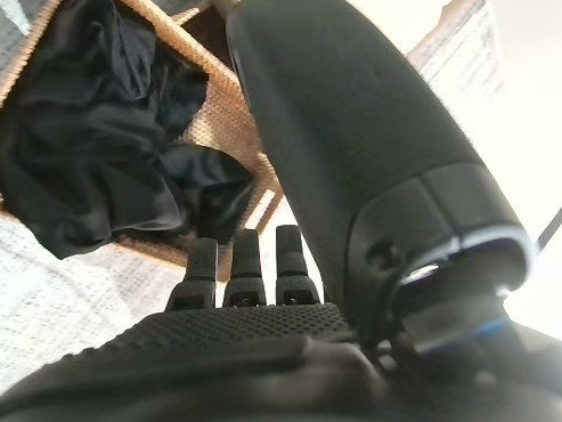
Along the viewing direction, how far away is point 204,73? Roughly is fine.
Its depth is about 23 in.
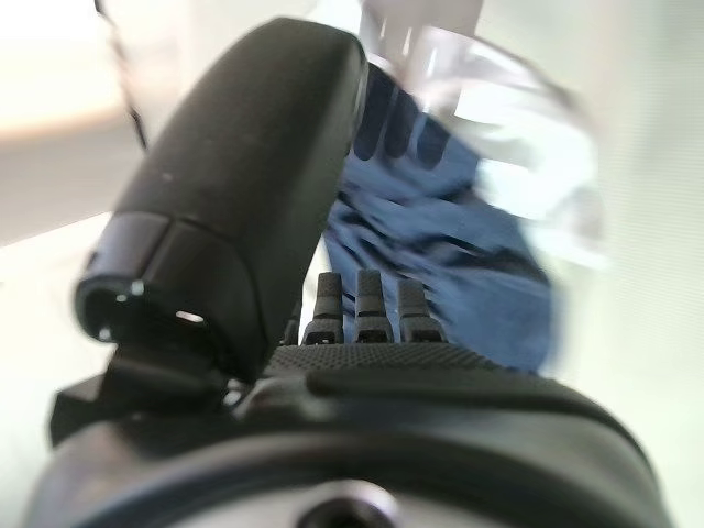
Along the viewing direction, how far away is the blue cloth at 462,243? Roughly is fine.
Its depth is about 13 in.
